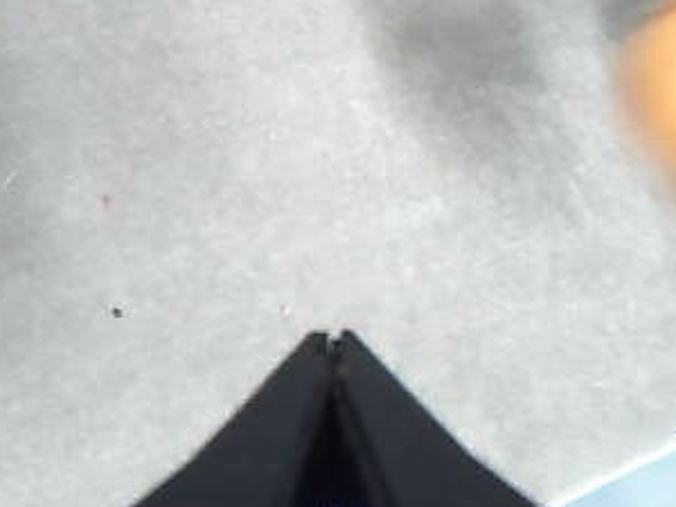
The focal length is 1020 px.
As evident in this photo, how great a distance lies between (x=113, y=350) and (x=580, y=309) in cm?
18.3

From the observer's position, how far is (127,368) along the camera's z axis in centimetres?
31.7

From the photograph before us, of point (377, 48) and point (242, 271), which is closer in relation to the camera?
point (242, 271)

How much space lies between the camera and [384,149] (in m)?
0.376

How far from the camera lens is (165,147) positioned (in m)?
0.338

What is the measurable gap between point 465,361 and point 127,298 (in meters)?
0.125

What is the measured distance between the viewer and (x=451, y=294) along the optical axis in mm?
376

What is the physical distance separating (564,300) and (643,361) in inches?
1.66

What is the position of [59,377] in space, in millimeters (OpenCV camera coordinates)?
(-83, 37, 308)

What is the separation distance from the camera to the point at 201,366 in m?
0.329

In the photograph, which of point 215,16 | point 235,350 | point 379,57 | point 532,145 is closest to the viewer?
point 235,350

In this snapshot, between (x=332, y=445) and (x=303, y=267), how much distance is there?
239 mm

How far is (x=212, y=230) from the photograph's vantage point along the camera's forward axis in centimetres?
33.9

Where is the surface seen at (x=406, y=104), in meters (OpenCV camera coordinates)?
(0.026, -0.057, 0.386)

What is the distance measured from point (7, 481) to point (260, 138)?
13.6cm

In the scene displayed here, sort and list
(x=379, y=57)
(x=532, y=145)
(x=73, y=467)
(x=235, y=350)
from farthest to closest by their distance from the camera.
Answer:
(x=532, y=145) > (x=379, y=57) > (x=235, y=350) > (x=73, y=467)

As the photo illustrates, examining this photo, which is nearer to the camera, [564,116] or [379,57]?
[379,57]

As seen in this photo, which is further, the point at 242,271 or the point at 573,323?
the point at 573,323

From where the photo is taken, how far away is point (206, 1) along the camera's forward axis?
0.356m

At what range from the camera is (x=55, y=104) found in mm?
324

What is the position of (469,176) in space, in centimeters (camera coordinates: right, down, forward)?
(5.1, -2.9, 39.1)

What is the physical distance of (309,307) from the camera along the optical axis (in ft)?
1.147

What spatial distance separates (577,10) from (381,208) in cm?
14.2
